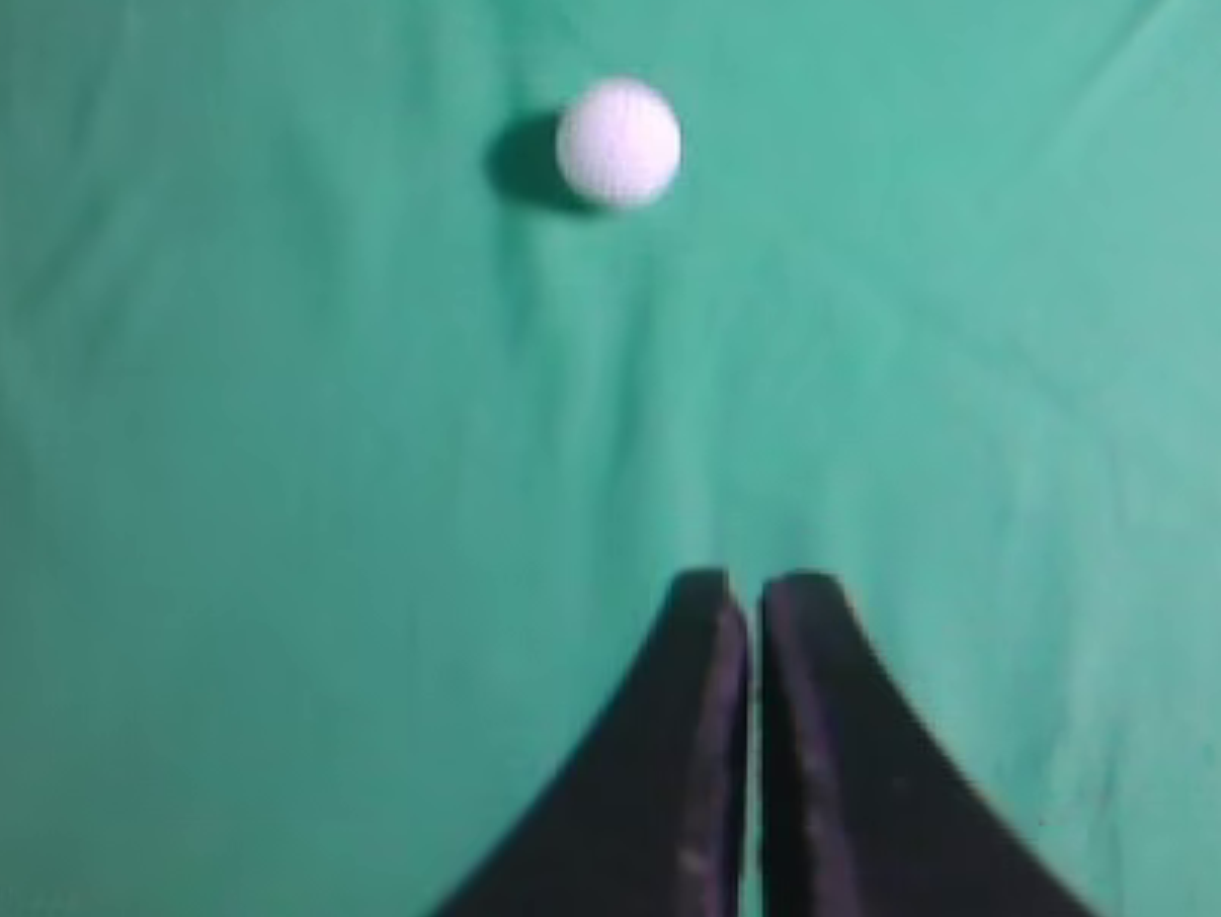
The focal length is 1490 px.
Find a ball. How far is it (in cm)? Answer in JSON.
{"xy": [615, 132], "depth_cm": 47.3}
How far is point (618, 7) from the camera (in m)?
0.533
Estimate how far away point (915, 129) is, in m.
0.516
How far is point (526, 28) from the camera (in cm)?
52.9
